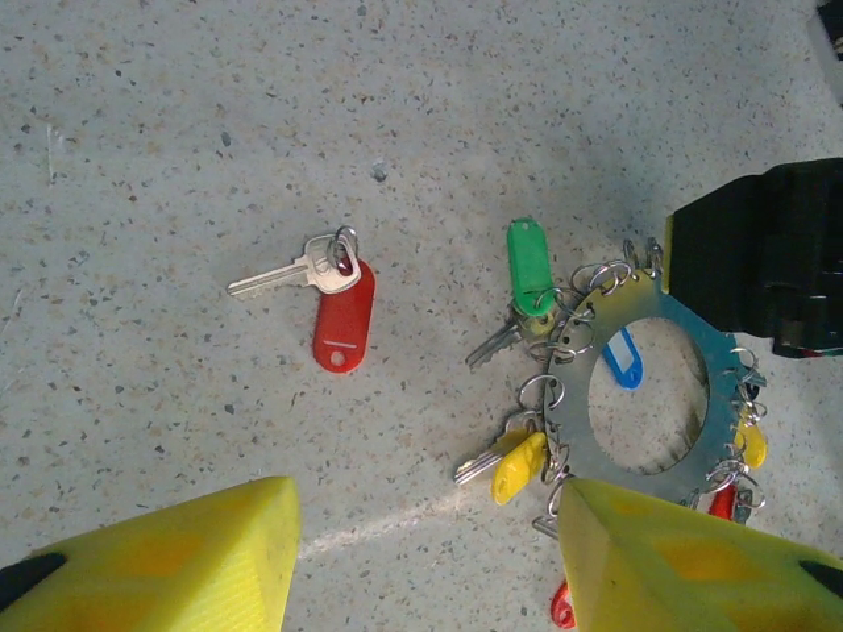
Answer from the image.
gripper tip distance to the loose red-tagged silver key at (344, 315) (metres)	0.13
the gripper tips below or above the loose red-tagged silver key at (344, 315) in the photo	below
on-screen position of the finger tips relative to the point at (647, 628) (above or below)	above
